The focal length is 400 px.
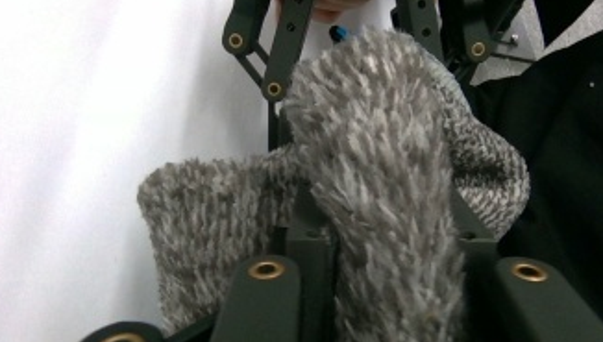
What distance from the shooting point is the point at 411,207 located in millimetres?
74

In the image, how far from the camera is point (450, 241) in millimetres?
73

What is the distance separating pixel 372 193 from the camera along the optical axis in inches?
2.97

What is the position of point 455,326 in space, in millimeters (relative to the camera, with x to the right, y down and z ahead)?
(27, 27, 68)

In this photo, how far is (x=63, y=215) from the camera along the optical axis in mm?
174

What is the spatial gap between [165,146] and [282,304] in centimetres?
15.1

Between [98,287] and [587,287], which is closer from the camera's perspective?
[98,287]

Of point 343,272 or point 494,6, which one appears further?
point 494,6

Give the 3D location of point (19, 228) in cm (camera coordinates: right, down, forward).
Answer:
(-11.2, 2.3, 17.0)

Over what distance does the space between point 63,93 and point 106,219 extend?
0.07m

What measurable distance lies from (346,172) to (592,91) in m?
0.32

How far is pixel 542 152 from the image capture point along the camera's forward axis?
29.1 centimetres

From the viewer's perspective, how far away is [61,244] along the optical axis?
169 millimetres

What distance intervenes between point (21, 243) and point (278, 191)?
11.9cm

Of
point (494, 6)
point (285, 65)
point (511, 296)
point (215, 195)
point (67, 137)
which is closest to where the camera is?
point (511, 296)

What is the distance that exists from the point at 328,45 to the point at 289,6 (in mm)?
107

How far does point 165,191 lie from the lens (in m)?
0.11

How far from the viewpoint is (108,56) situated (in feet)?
0.71

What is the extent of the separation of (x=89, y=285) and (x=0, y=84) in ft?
0.36

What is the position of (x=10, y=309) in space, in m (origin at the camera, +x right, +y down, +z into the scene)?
(-0.106, 0.051, 0.155)

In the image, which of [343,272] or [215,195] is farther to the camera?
[215,195]

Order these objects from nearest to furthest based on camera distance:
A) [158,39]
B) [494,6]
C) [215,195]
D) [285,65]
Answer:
[215,195] → [285,65] → [158,39] → [494,6]

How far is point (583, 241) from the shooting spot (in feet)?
0.81
